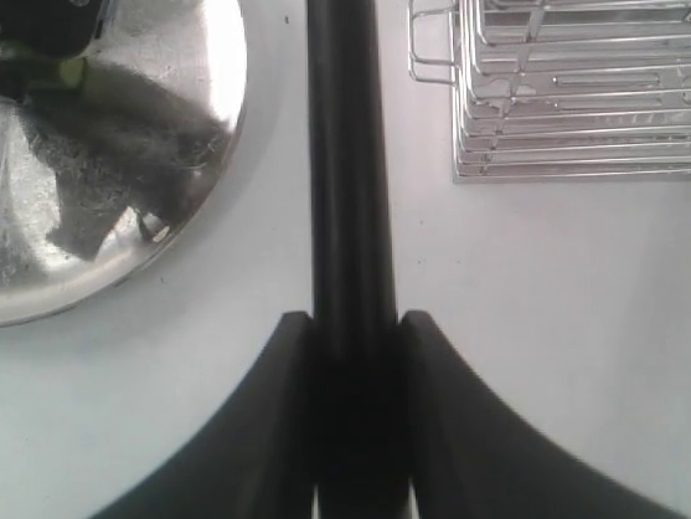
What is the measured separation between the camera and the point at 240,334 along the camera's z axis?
0.316 metres

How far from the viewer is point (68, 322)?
0.321 m

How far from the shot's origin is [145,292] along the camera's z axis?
12.71 inches

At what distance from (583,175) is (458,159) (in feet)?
0.223

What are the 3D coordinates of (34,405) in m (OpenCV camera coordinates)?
(-0.155, 0.072, 0.312)

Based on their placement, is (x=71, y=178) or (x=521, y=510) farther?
(x=71, y=178)

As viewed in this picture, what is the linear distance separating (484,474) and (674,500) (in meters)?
0.274

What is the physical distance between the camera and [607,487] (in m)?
0.066

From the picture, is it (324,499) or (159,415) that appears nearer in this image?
(324,499)

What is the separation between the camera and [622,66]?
341 millimetres

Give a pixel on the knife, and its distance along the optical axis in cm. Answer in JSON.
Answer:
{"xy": [349, 144], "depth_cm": 11.4}

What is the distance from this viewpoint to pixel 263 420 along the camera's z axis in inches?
3.27

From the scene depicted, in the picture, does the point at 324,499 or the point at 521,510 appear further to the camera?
the point at 324,499

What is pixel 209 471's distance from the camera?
7.2 centimetres

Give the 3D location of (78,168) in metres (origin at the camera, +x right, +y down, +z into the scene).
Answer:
(-0.147, -0.051, 0.339)

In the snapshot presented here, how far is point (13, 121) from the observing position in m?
0.348

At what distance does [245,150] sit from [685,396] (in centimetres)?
25.7

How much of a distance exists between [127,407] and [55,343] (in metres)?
0.052
